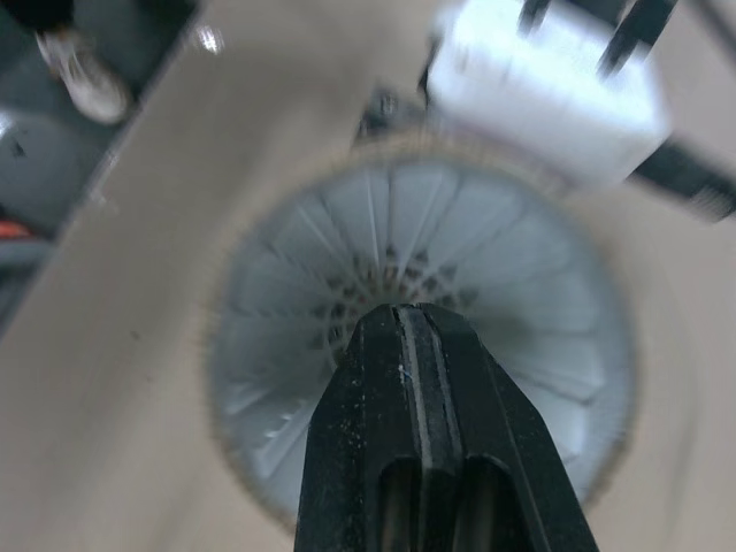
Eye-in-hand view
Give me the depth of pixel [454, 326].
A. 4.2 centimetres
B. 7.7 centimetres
B. 7.7 centimetres
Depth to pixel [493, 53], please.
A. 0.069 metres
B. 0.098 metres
B. 0.098 metres
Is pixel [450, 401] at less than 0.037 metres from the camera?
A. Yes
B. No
B. No
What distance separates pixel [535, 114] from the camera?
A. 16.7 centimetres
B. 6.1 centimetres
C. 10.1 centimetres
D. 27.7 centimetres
C. 10.1 centimetres
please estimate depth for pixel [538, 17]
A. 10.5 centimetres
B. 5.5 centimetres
A. 10.5 centimetres
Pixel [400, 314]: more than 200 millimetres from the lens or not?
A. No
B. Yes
A. No
